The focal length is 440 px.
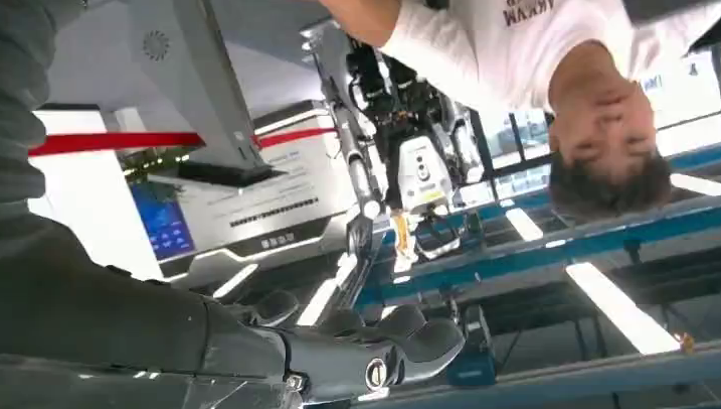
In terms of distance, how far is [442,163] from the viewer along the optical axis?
225.8cm

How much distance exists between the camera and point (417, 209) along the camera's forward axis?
7.474ft

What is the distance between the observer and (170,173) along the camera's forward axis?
4.437 feet

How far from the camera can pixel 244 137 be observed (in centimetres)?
155.2

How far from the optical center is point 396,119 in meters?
2.316

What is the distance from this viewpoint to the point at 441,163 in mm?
2253

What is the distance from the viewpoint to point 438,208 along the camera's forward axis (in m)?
2.346

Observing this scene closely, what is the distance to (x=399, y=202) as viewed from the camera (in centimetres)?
225.0
